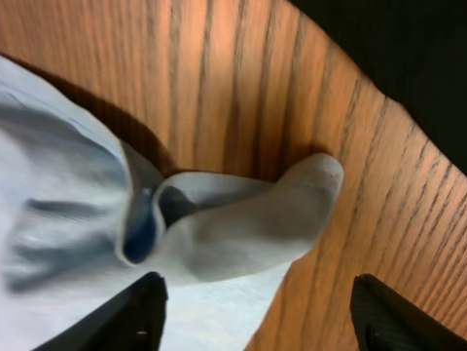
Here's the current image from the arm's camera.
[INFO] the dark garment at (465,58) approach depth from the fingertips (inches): 0.9
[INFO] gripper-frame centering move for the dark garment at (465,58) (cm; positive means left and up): (-5.9, 6.4)
